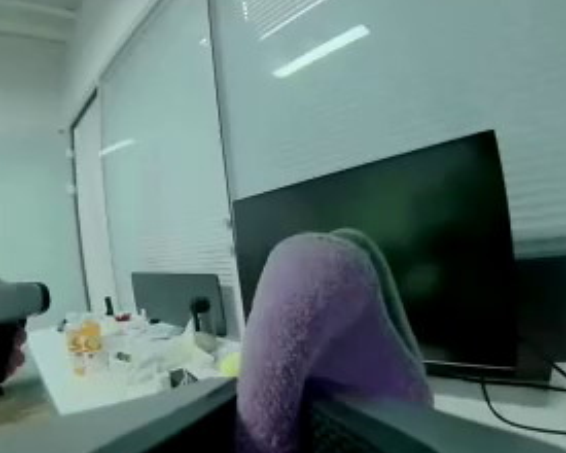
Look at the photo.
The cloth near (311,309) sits 0.09 m from the camera.
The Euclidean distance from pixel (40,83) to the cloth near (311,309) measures 3.86 m.
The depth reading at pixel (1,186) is 2.29 m.
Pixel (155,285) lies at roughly 1.49 m from the camera.
